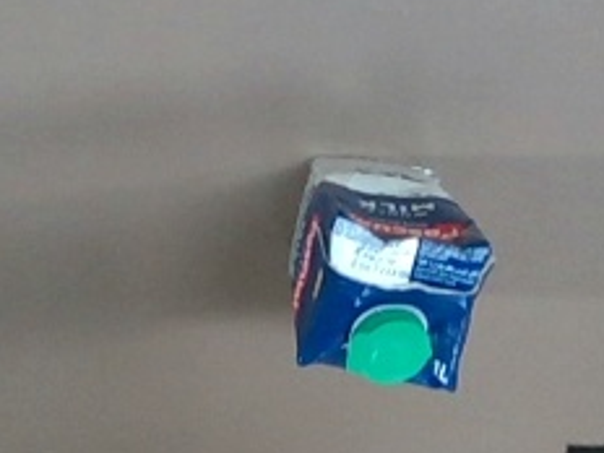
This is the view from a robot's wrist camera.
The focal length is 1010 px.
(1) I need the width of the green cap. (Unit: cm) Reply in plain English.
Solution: To grasp the green cap, the gripper must open about 3.2cm.
